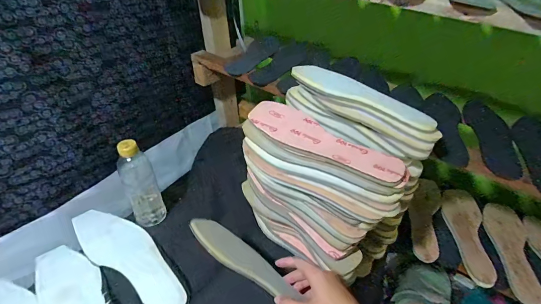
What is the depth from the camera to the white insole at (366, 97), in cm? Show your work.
Edge pixels: (292, 69), (436, 122)
True span across the line of sight ≈ 24.2 cm
Span in pixels = √((436 - 292)² + (122 - 69)²) = 153 px
Focal length ≈ 300 px
Depth = focal length × true span / span in pixels = 300 × 24.2 / 153 = 47.5 cm
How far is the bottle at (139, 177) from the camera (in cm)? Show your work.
Edge pixels: (124, 139), (156, 224)
True span across the line of sight ≈ 16.7 cm
Span in pixels = √((156 - 124)² + (224 - 139)²) = 91 px
Depth = focal length × true span / span in pixels = 300 × 16.7 / 91 = 55.1 cm
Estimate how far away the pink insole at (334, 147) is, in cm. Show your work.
Edge pixels: (253, 109), (403, 178)
True span across the line of sight ≈ 23.5 cm
Span in pixels = √((403 - 253)² + (178 - 109)²) = 165 px
Depth = focal length × true span / span in pixels = 300 × 23.5 / 165 = 42.7 cm
